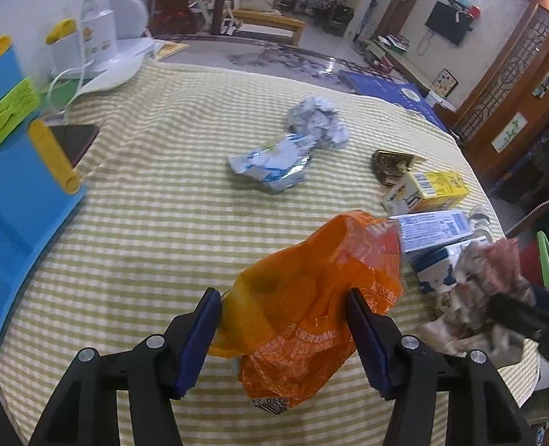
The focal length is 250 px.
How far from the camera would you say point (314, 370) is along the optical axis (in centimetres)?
9.7

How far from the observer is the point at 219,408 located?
0.447 feet

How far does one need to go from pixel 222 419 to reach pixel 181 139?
27.1 cm

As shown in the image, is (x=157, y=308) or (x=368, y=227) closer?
(x=368, y=227)

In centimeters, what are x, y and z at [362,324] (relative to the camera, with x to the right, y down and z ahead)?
(3.3, 3.8, 8.4)

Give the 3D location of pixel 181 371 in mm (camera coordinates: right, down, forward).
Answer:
(-28, 44, 62)

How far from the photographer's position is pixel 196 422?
12.6cm

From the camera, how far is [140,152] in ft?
0.761

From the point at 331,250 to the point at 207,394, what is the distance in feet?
0.445

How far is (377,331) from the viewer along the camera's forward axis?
7.7 cm

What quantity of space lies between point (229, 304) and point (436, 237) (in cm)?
20.5

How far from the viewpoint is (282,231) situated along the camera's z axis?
0.228 m

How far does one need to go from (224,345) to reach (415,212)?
0.780 feet

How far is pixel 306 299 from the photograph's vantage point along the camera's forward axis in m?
0.087

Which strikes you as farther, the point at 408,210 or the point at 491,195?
the point at 491,195

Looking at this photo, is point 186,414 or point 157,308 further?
point 157,308

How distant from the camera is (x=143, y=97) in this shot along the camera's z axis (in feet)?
0.900

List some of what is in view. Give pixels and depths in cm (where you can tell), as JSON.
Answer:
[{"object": "striped tablecloth", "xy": [161, 222], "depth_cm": 20.4}, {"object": "white desk lamp", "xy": [108, 51], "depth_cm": 24.8}, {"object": "orange plastic bag", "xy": [316, 295], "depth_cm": 8.9}, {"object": "dark phone", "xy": [73, 141]}]
